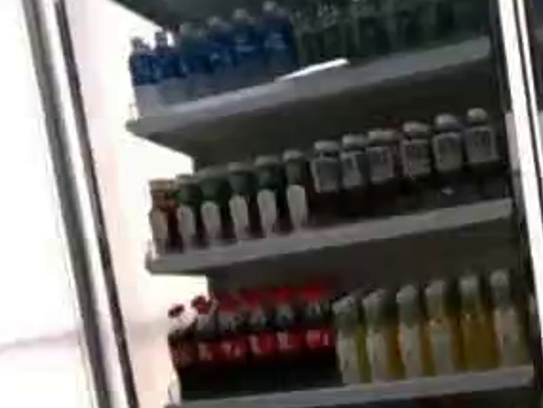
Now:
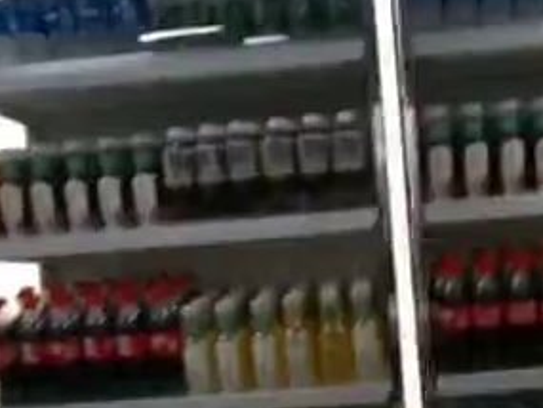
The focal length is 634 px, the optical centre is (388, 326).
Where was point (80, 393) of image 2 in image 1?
[248, 387]
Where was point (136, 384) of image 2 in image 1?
[295, 376]
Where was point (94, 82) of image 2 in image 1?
[250, 109]
